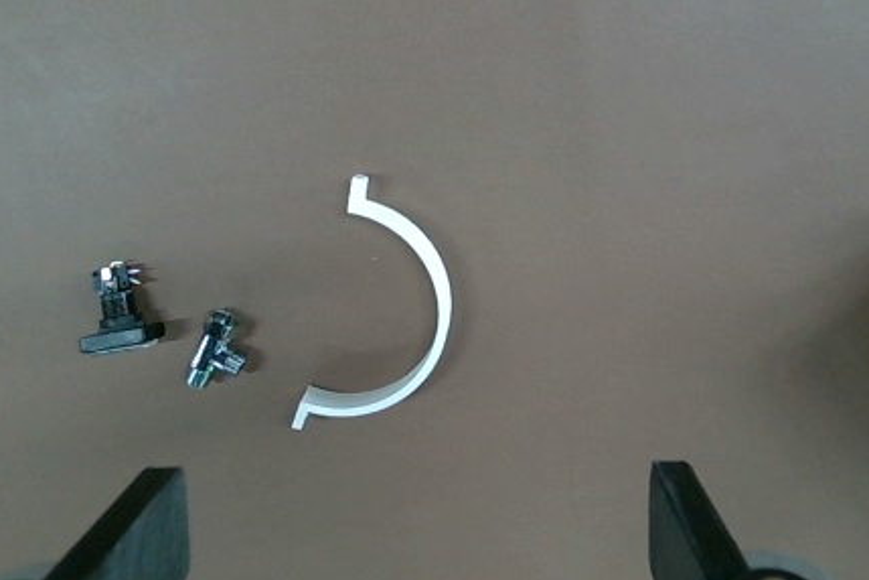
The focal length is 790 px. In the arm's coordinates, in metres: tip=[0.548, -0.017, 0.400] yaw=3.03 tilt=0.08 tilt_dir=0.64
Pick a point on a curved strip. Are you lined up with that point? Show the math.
Curved strip: at (319, 400)
Spot straight below the gripper: (491, 190)
Offset right in the image ≈ -0.132 m
Offset up in the image ≈ -0.155 m
Image right, in the arm's axes = (cos(yaw), sin(yaw)) = (cos(3.03), sin(3.03)) = (-0.994, 0.111)
Image up, in the arm's axes = (-sin(yaw), cos(yaw)) = (-0.111, -0.994)
Move = offset right × image right + offset up × image up = -0.132 × (-0.994, 0.111) + (-0.155) × (-0.111, -0.994) = (0.148, 0.139) m
Target = tip + move = (0.548, -0.017) + (0.148, 0.139) = (0.696, 0.122) m
Length of the move = √(0.148² + 0.139²) = 0.203 m
Lined up (within 0.02 m)? 0.203 ≥ 0.02, so no
